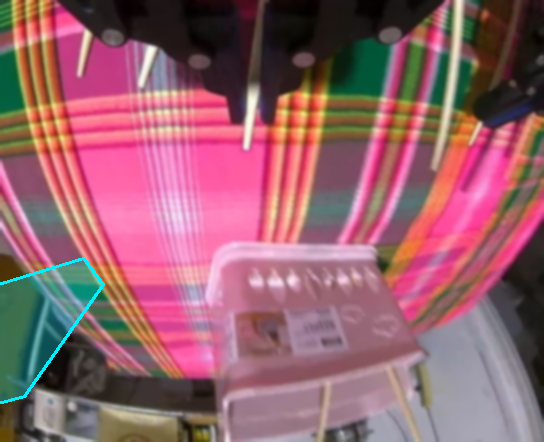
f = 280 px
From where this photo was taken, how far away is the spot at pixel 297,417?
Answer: Around 196 millimeters.
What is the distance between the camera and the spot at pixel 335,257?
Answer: The camera is 224 millimeters from the spot at pixel 335,257.
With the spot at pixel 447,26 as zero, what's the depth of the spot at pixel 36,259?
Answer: It's 65 millimeters deeper.
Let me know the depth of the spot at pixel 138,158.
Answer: The depth is 141 millimeters.
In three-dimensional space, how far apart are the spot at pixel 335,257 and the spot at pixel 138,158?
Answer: Around 165 millimeters.
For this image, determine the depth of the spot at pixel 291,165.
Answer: 163 millimeters from the camera.
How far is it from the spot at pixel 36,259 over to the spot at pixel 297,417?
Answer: roughly 264 millimeters
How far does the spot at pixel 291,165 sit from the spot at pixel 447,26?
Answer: Close to 138 millimeters.
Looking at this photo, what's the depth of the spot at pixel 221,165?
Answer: I'd estimate 154 millimeters.
